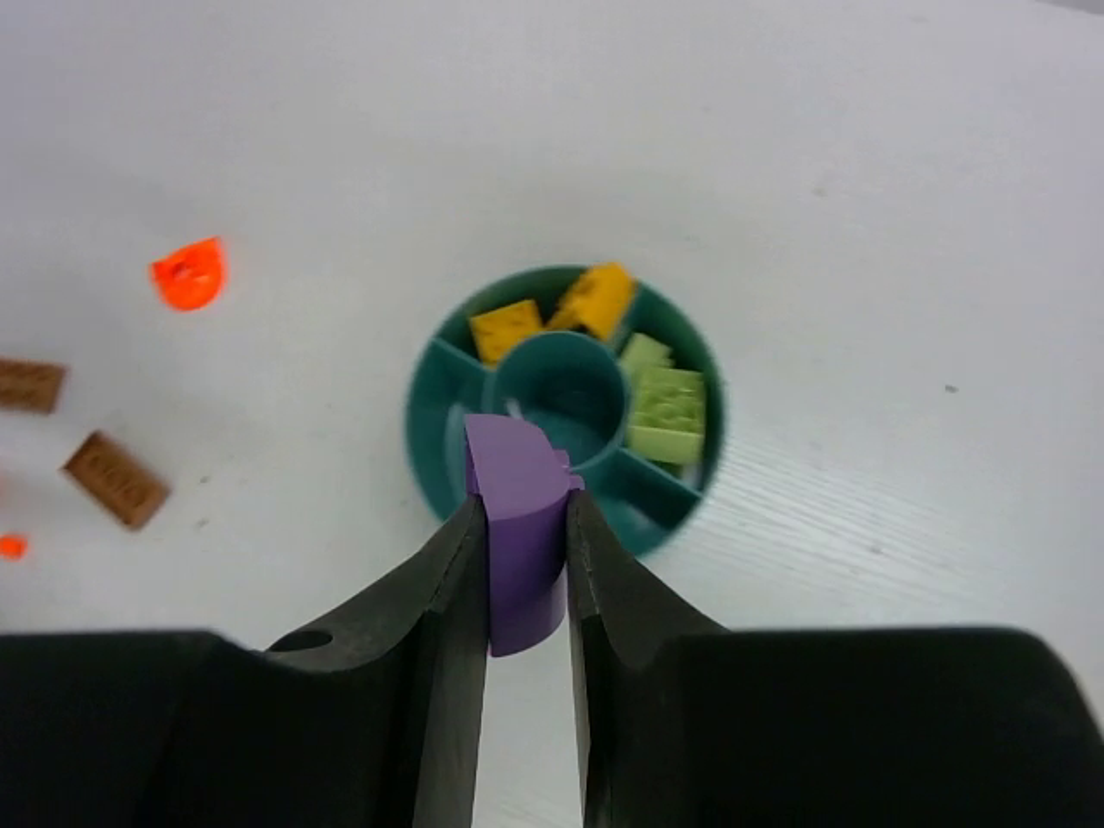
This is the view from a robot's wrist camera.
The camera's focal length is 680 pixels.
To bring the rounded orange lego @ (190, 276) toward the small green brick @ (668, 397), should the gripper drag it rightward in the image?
Yes.
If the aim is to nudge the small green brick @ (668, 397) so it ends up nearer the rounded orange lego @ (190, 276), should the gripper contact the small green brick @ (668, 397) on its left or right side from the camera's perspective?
Right.
